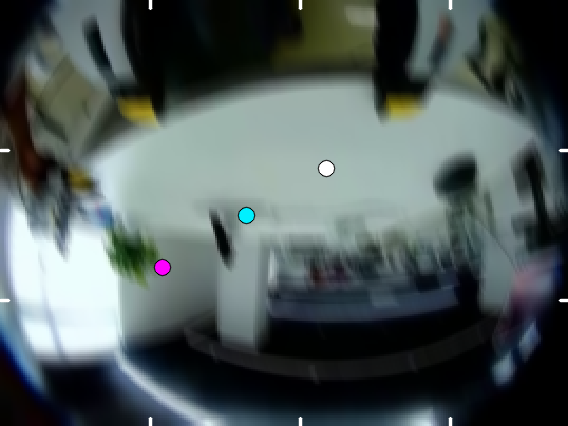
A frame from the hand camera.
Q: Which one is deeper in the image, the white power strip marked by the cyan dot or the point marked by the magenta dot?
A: the point marked by the magenta dot
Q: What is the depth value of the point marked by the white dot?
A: around 21cm
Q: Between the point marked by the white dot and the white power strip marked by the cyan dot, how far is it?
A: around 24cm
